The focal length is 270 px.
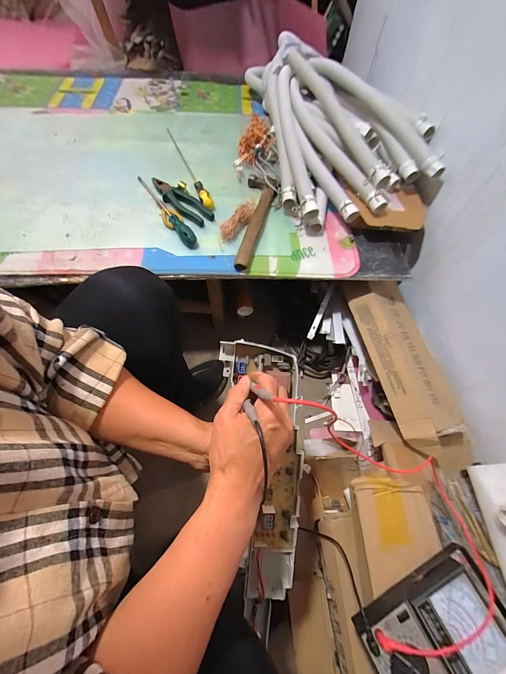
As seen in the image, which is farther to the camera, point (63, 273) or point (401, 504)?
point (63, 273)

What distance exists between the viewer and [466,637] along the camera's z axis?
32.8cm

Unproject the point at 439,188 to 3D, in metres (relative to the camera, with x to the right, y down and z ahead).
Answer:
(0.437, -0.350, 0.631)

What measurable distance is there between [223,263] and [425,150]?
597 millimetres

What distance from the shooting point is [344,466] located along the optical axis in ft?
1.909

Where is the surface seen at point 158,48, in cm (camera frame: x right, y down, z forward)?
(-33.4, -101.5, 94.5)

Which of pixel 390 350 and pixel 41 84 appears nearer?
pixel 390 350

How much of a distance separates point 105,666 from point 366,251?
0.735 metres

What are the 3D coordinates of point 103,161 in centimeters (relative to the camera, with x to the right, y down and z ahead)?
(-38.7, -45.5, 69.6)

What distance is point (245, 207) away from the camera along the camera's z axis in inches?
24.49

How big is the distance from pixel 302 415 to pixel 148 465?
15.96 inches

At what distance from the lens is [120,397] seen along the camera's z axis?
1.003 feet

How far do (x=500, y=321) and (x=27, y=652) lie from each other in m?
0.734

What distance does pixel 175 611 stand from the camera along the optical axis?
19.7 cm

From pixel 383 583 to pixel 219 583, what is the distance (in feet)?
1.057

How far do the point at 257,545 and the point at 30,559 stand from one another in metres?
0.269

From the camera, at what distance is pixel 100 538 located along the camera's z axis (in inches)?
9.38

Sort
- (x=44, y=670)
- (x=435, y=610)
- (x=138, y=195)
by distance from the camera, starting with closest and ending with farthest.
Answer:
(x=44, y=670), (x=435, y=610), (x=138, y=195)

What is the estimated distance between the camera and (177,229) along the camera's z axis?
23.30 inches

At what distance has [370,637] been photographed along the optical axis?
1.070 feet

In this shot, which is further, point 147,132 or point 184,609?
point 147,132

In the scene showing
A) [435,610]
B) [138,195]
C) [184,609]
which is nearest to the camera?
[184,609]

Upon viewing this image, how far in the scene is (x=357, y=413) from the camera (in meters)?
0.712
